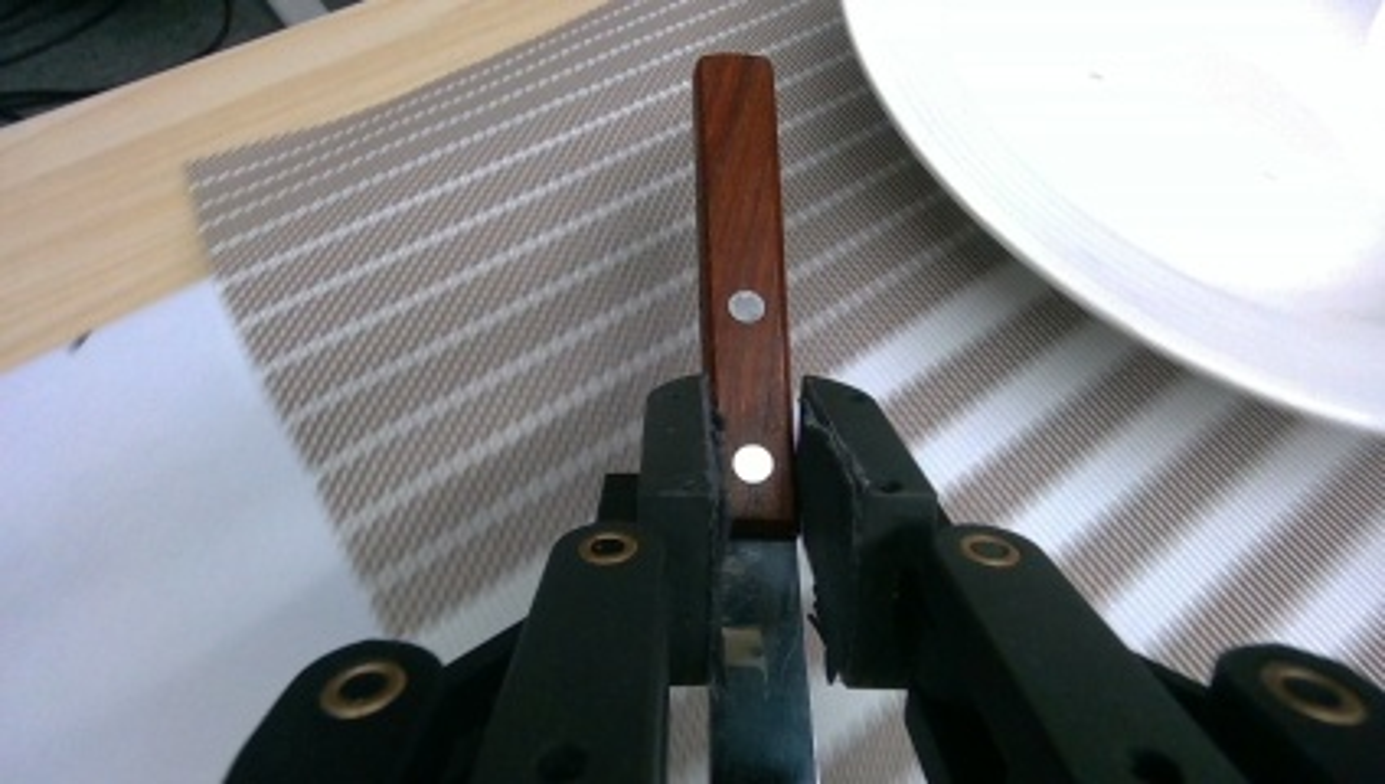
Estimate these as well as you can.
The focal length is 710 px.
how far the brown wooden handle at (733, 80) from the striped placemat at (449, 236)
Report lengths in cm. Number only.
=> 7.7
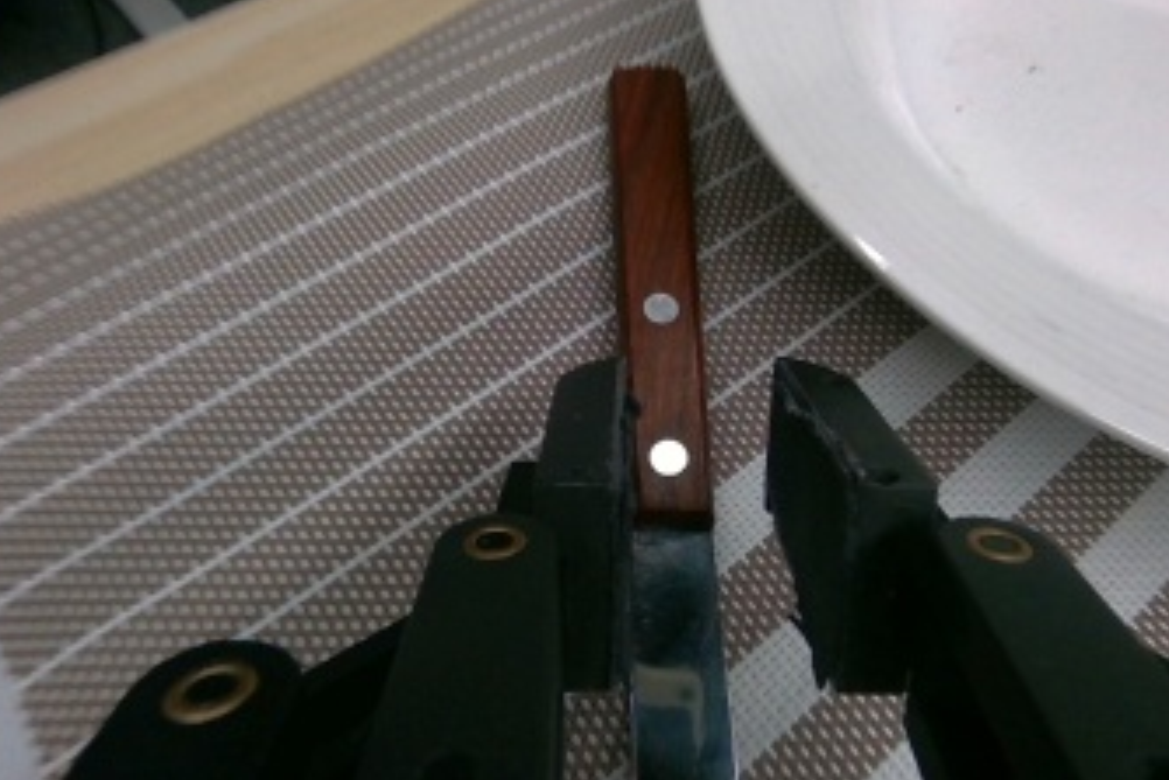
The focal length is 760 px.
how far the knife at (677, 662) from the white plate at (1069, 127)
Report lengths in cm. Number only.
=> 14.0
